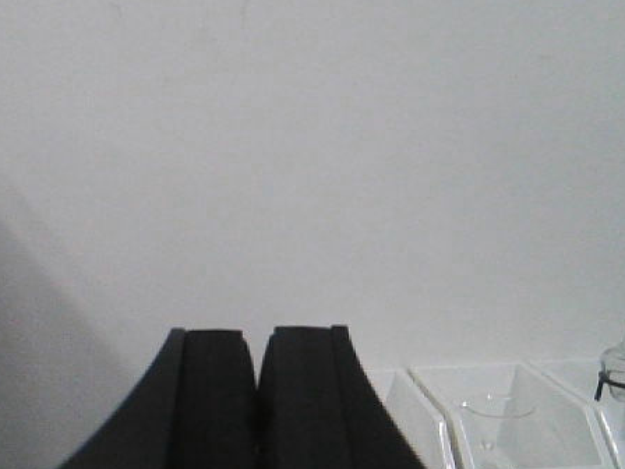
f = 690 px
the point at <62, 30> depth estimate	857mm
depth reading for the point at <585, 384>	960mm
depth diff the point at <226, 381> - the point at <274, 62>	-796mm
